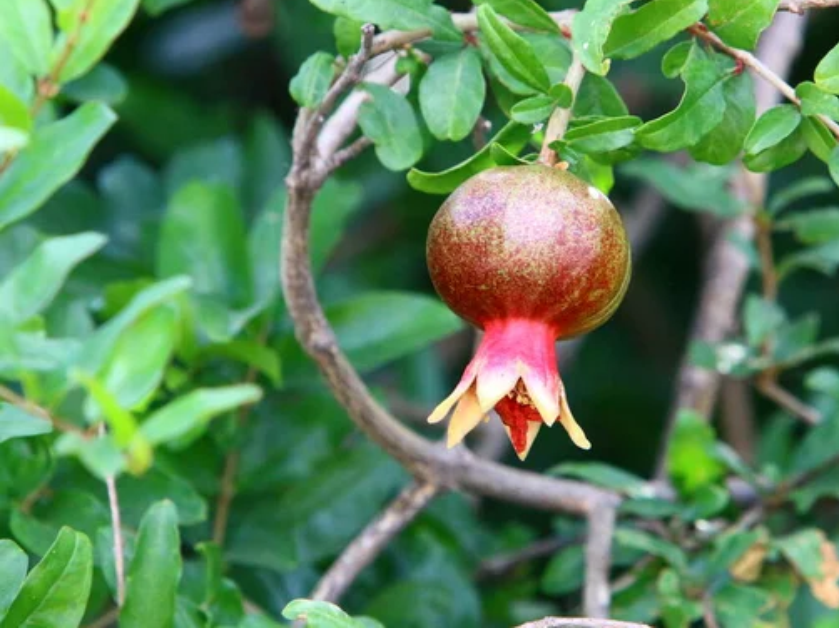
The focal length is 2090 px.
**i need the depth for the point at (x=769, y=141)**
0.451 m

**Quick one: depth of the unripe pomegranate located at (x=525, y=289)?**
0.430 m

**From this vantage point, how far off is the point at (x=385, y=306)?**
0.594 m

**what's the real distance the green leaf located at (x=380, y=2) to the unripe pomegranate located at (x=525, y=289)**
0.077 m

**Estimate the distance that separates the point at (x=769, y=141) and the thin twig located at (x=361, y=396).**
0.133 m

